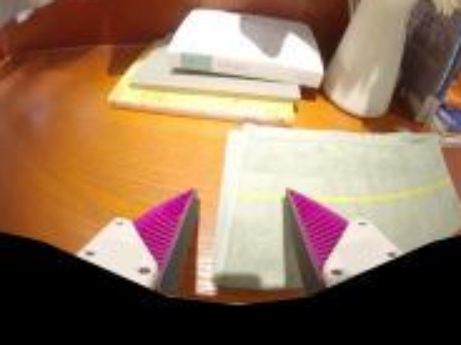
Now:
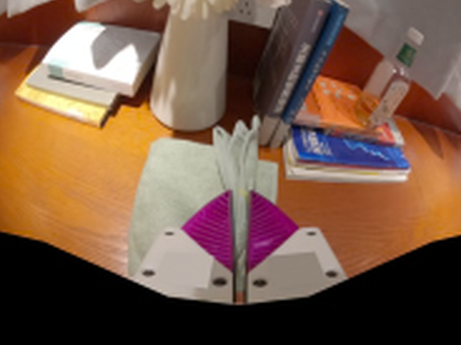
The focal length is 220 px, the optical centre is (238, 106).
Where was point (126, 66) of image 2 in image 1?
[304, 54]
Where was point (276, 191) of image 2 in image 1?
[444, 156]
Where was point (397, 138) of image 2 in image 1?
out of view
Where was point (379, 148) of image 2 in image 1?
out of view
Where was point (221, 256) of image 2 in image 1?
on the gripper
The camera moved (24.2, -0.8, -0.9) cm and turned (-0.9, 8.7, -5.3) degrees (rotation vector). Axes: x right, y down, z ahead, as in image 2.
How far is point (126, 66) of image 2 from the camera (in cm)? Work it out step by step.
Match in image 1: (304, 54)
Lens distortion: too large to triangulate
Depth ≈ 32.5 cm
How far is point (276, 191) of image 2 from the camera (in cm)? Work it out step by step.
Match in image 1: (444, 156)
Lens distortion: too large to triangulate
Depth ≈ 28.4 cm
